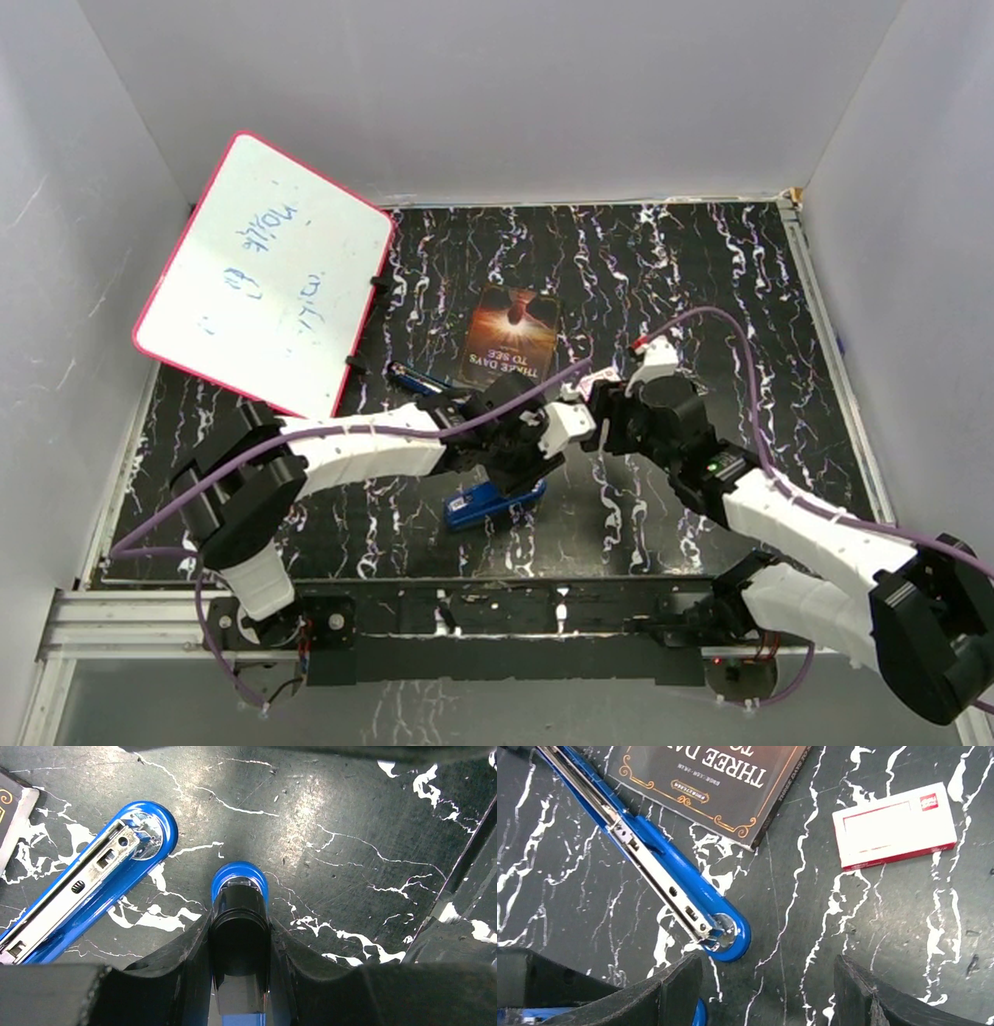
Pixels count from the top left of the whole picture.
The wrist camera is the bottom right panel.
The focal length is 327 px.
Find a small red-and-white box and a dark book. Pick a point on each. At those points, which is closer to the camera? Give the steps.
Small red-and-white box: at (894, 825), depth ≈ 20.2 cm
Dark book: at (711, 769), depth ≈ 25.3 cm
Comparison: 20.2 < 25.3
Closer to the camera: small red-and-white box
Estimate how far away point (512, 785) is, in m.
0.350
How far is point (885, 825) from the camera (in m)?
0.204
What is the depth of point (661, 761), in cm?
26.5
